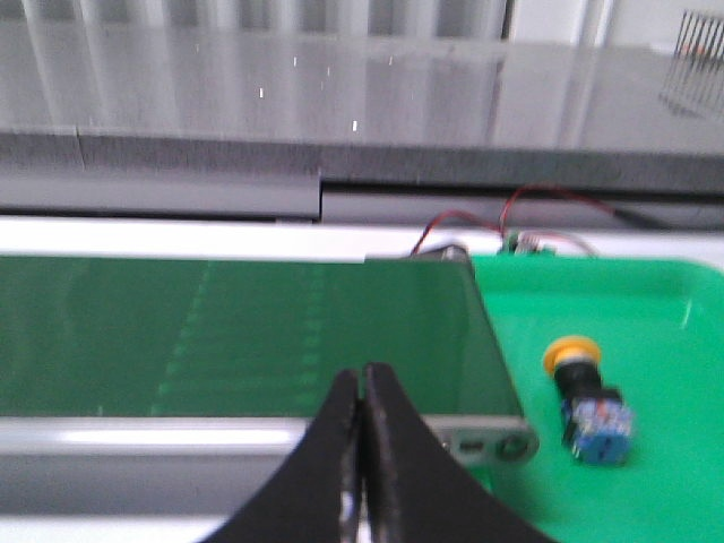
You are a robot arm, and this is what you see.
Give me the side offset to the green tray located at (652, 313), measured from the fingertips. (Unit: cm) Format: JSON Positive means right. Answer: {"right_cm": 24.0}
remaining gripper advance to the green tray located at (652, 313) in cm? Format: JSON Answer: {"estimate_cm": 32.8}
